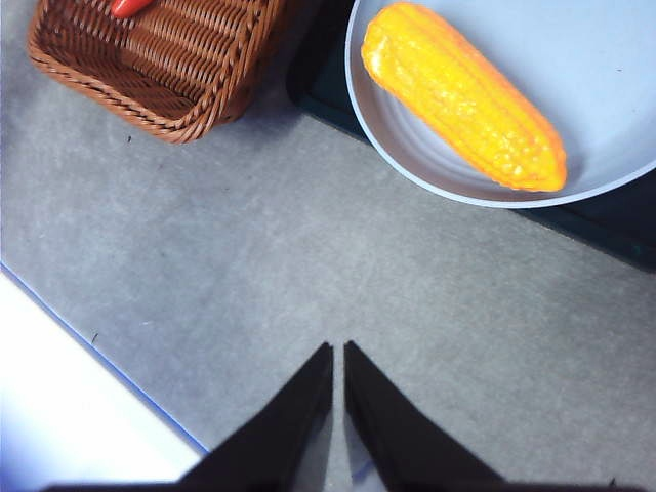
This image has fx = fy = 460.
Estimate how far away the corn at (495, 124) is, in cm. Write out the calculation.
Real size ≈ 13.3 cm
Endpoints: (373, 18), (564, 183)
Size in pixels = √((564 - 373)² + (183 - 18)²) = 252 px
Distance from the camera = focal length · real size / size in pixels = 460 · 13.3 / 252 = 24.3 cm
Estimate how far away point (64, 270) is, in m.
0.380
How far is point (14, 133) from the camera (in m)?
0.430
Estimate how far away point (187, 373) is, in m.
0.321
